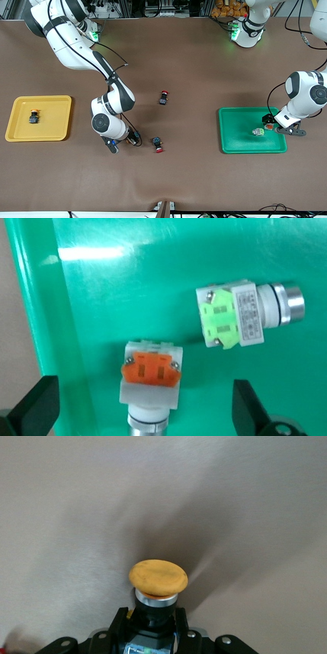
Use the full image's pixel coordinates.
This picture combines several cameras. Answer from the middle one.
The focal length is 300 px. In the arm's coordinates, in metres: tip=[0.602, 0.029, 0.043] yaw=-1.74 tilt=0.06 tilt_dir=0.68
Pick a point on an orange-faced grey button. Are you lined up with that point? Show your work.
Orange-faced grey button: pixel (148, 384)
Where the gripper would land: (149, 384)
Offset right in the picture ≈ 0.000 m
Offset up in the picture ≈ 0.000 m
Picture right, in the arm's axes = (cos(yaw), sin(yaw)) = (cos(-1.74), sin(-1.74)) = (-0.168, -0.986)
Picture up, in the arm's axes = (-sin(yaw), cos(yaw)) = (0.986, -0.168)
Move = offset right * picture right + offset up * picture up = 0.000 * (-0.168, -0.986) + 0.000 * (0.986, -0.168) = (0.000, 0.000) m
Goal = tip + move = (0.602, 0.029) + (0.000, 0.000) = (0.602, 0.029) m
Length of the move = sqrt(0.000^2 + 0.000^2) = 0.000 m
Lined up (within 0.02 m)? 0.000 < 0.02, so yes
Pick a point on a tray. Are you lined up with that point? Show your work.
Tray: pixel (246, 384)
Where the gripper would land: (149, 384)
Offset right in the picture ≈ 0.051 m
Offset up in the picture ≈ 0.014 m
Picture right, in the arm's axes = (cos(yaw), sin(yaw)) = (cos(-1.74), sin(-1.74)) = (-0.168, -0.986)
Picture up, in the arm's axes = (-sin(yaw), cos(yaw)) = (0.986, -0.168)
Move = offset right * picture right + offset up * picture up = 0.051 * (-0.168, -0.986) + 0.014 * (0.986, -0.168) = (0.005, -0.053) m
Goal = tip + move = (0.602, 0.029) + (0.005, -0.053) = (0.607, -0.024) m
Length of the move = sqrt(0.005^2 + (-0.053)^2) = 0.053 m
Lined up (within 0.02 m)? 0.053 >= 0.02, so no
